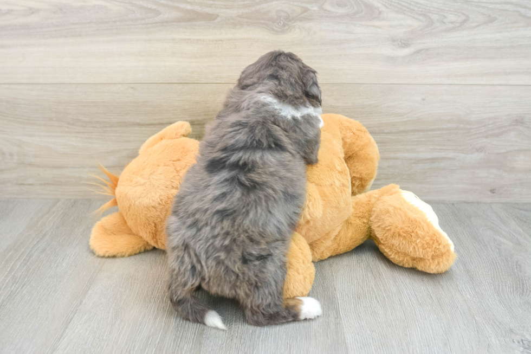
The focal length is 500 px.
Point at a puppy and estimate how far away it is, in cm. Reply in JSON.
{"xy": [246, 196], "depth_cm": 62.5}
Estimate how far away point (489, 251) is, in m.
0.808
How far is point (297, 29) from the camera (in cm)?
81.3
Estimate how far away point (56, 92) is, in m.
0.879
